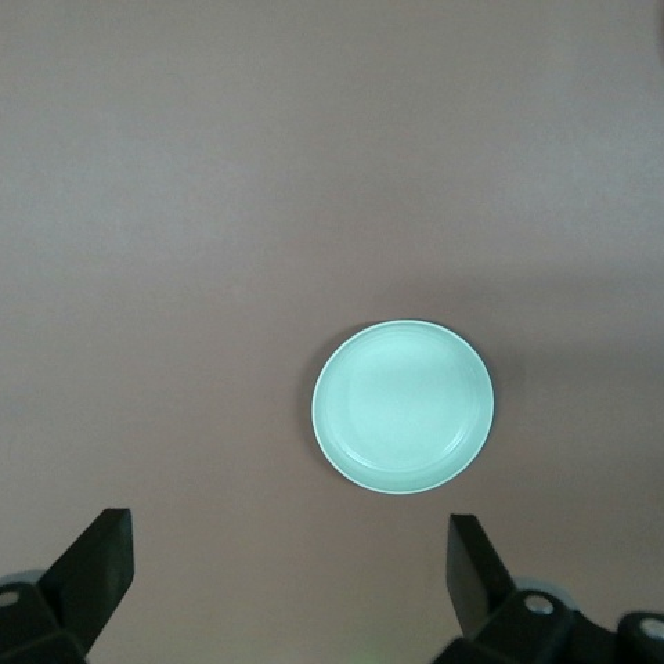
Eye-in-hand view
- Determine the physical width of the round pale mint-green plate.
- 19.7 centimetres
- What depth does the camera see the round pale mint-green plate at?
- 60.6 centimetres
